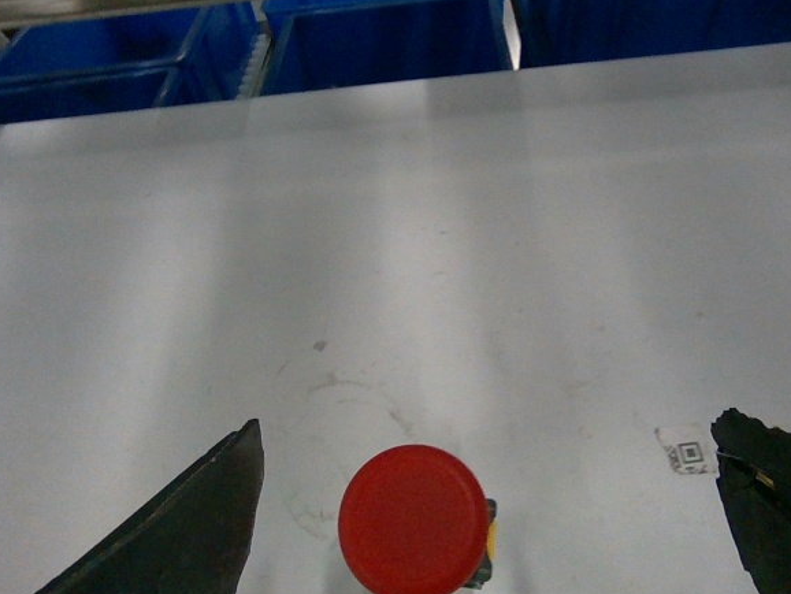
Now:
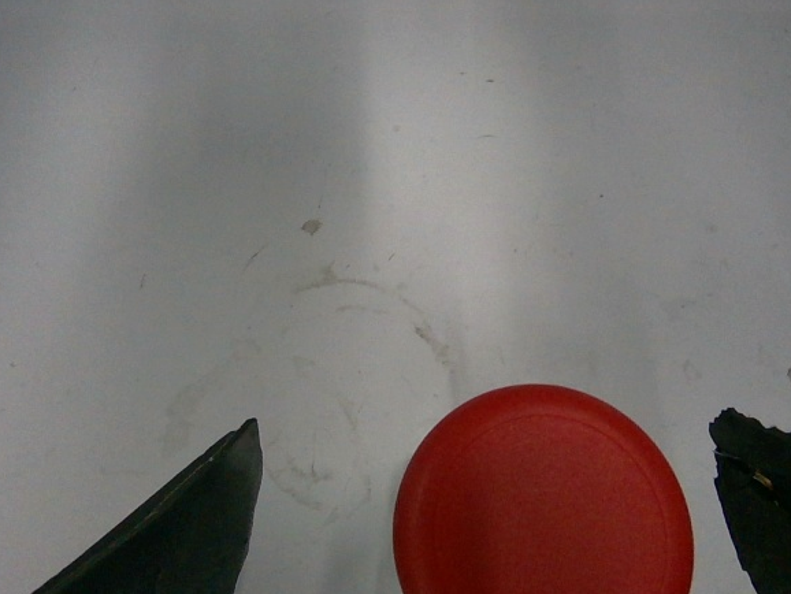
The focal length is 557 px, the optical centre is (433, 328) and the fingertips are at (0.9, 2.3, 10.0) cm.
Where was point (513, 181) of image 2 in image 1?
[458, 304]
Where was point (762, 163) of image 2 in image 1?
[638, 278]
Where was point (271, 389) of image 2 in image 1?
[294, 459]
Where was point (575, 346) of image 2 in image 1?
[500, 420]
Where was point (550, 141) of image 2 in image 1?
[485, 273]
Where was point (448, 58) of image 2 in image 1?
[413, 218]
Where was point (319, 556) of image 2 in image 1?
[325, 571]
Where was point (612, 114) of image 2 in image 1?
[529, 249]
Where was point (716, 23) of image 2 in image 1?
[606, 175]
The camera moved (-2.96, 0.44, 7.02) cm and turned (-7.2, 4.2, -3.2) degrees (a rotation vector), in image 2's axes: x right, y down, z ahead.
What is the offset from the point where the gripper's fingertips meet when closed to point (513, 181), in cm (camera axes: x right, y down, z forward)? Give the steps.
Match in image 1: (458, 304)
Lens distortion: small
Without the rotation = (458, 304) rotated by (7.2, -4.2, 3.2) degrees = (420, 233)
Parallax in x = 420 − 513 = -93 px
Pixels from centre = 420 − 433 = -13 px
Depth = (focal length × move right − pixels from centre × move ahead) / parallax = (557 × (-2.96) − (-13) × 7.02) / (-93) = (-1648.72 − (-91.26)) / (-93) = -1557.46 / (-93) = 16.7 cm
Right of the camera = (x − centre x) × depth / focal length = (513 − 433) × 16.7 / 557 = 2.4 cm
Down from the camera = (y − centre y) × depth / focal length = (181 − 328) × 16.7 / 557 = -4.4 cm
From the fingertips = (right, down, depth) − fingertips = (2.4, -4.4, 16.7) − (0.9, 2.3, 10.0) = (1.5, -6.7, 6.7) cm
Between the fingers? no
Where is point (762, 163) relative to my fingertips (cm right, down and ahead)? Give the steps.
Match in image 1: (638, 278)
Lens distortion: small
Without the rotation = (638, 278) rotated by (7.2, -4.2, 3.2) degrees = (600, 219)
Parallax in x = 600 − 762 = -162 px
Pixels from centre = 600 − 433 = 167 px
Depth = (focal length × move right − pixels from centre × move ahead) / parallax = (557 × (-2.96) − 167 × 7.02) / (-162) = (-1648.72 − 1172.34) / (-162) = -2821.06 / (-162) = 17.4 cm
Right of the camera = (x − centre x) × depth / focal length = (762 − 433) × 17.4 / 557 = 10.3 cm
Down from the camera = (y − centre y) × depth / focal length = (163 − 328) × 17.4 / 557 = -5.2 cm
From the fingertips = (right, down, depth) − fingertips = (10.3, -5.2, 17.4) − (0.9, 2.3, 10.0) = (9.4, -7.5, 7.4) cm
Between the fingers? no
